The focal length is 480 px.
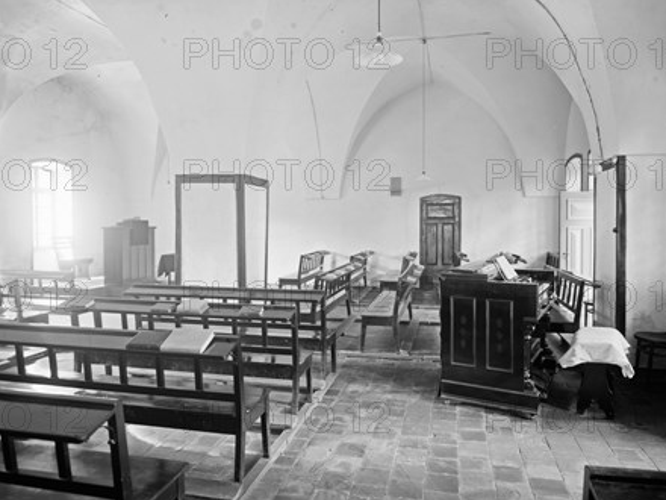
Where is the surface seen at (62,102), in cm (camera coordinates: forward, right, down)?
(1051, -605, -331)

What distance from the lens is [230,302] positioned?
5792mm

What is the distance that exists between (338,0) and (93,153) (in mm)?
8283

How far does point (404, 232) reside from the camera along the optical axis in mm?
12576

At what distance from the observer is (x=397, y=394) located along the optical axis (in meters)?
4.74

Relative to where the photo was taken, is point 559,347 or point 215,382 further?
point 559,347

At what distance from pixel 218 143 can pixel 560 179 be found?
27.8 ft

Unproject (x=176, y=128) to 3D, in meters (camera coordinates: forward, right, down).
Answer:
(5.70, -1.90, -1.48)

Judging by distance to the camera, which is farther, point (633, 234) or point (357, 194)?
point (357, 194)

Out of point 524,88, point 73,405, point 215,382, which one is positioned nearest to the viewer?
point 73,405

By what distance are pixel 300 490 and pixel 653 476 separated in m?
1.97

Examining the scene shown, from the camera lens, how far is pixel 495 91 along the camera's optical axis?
387 inches

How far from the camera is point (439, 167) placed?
12.1 meters

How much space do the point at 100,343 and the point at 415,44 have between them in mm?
8246

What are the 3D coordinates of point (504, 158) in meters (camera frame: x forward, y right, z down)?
(11.74, 4.26, -2.28)

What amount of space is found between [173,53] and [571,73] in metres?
5.00

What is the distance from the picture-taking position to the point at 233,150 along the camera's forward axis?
5.65 m

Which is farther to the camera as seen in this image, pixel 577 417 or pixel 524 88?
pixel 524 88

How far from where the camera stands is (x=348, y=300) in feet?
24.9

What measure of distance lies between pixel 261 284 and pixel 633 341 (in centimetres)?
447

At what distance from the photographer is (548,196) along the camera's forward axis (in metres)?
11.5

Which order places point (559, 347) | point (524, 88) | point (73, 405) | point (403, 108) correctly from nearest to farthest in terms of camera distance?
point (73, 405) < point (559, 347) < point (524, 88) < point (403, 108)

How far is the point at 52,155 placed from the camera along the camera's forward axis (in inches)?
413
